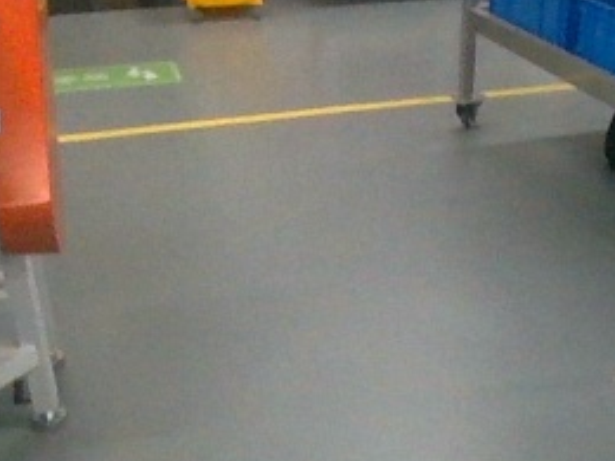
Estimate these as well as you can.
Which is closer to where the photo was taken from, point (1, 213) or point (36, 379)?
Answer: point (1, 213)
Work out which of point (27, 403) and point (34, 213) is closer to the camera.
Answer: point (34, 213)
what is distance between point (1, 213) and point (27, 403)
Answer: 0.56 metres
Is point (29, 192) nearer to the camera than point (39, 374), or the other way round?
Answer: point (29, 192)
Measure how far point (39, 374) and point (36, 379) are from each other.
Answer: 0.01 metres
